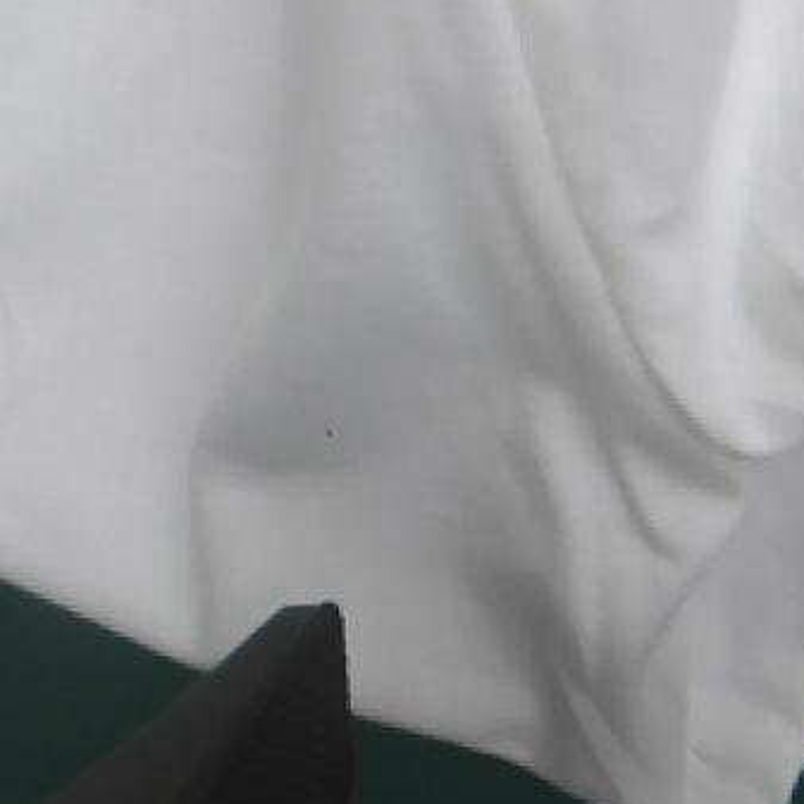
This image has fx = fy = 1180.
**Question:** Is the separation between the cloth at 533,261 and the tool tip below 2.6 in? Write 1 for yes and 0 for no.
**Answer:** 1

